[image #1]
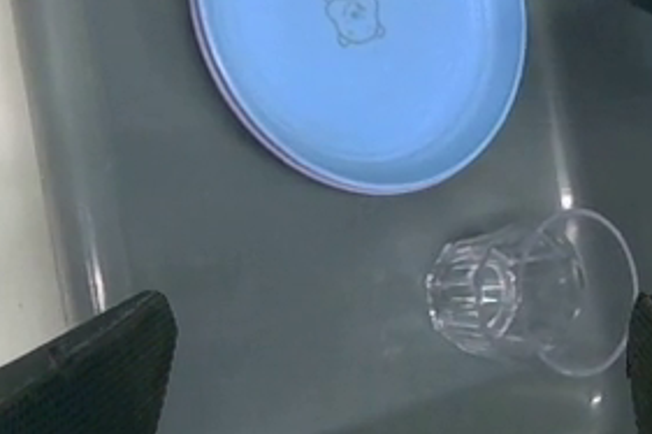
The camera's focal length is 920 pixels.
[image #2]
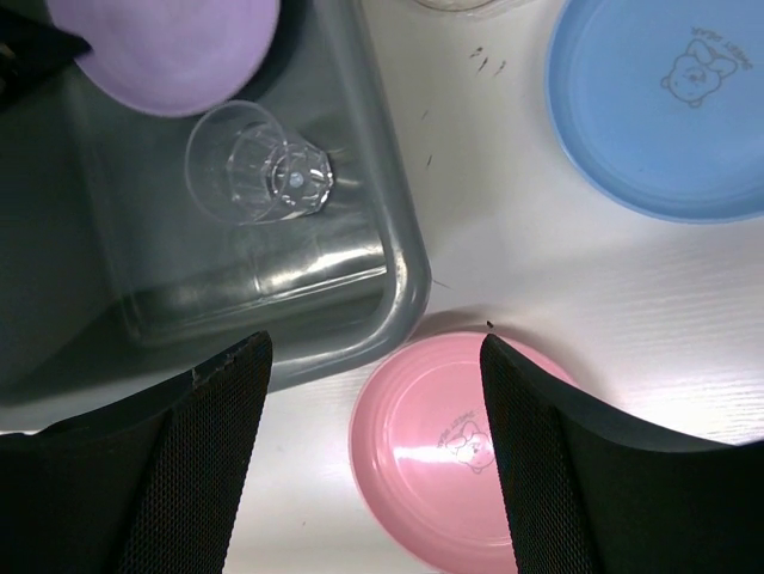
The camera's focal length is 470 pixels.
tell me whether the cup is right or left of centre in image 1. right
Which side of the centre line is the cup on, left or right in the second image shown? left
